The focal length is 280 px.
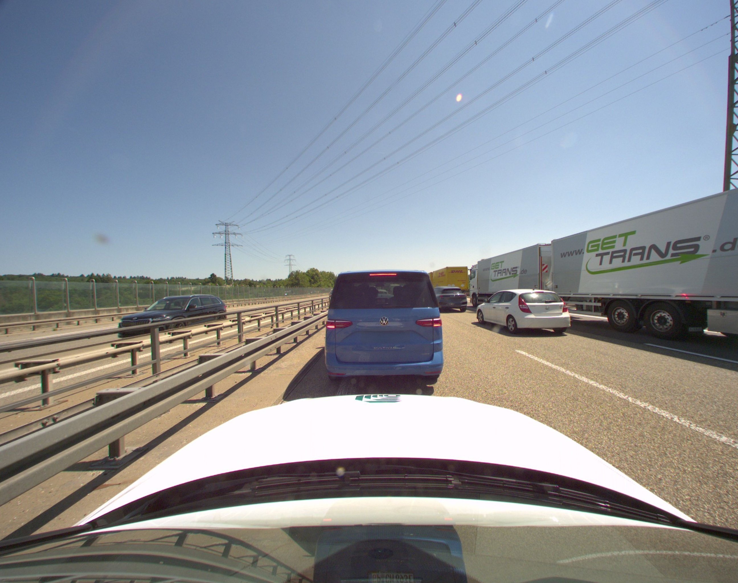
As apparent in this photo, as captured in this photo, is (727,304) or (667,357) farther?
(727,304)

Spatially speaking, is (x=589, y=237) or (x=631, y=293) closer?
(x=631, y=293)

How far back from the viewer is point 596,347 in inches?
276

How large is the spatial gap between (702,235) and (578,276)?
4.23 m

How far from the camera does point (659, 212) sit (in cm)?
778

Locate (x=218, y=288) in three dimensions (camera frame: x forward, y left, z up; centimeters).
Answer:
(4145, 2336, 25)

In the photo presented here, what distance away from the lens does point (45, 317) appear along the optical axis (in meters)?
19.7

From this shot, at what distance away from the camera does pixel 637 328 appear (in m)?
8.83

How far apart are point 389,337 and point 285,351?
3501 mm

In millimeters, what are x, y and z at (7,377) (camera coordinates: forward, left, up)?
(3274, 4349, -1023)

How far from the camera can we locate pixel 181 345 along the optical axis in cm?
880

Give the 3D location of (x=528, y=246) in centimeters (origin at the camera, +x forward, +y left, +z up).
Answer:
(1447, -808, 222)

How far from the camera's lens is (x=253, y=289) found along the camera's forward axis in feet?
175

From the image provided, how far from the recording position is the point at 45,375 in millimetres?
3954

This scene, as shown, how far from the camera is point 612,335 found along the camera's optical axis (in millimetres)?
8555

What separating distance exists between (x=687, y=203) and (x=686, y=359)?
13.8 feet

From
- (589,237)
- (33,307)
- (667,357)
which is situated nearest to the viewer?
(667,357)

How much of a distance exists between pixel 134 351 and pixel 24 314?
75.5ft

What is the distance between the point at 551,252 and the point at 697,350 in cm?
693

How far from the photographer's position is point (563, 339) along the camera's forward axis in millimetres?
7941

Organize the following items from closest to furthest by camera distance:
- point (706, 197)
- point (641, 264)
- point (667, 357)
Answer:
point (667, 357), point (706, 197), point (641, 264)

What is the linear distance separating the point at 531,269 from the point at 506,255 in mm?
2907

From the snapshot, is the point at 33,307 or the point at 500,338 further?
the point at 33,307
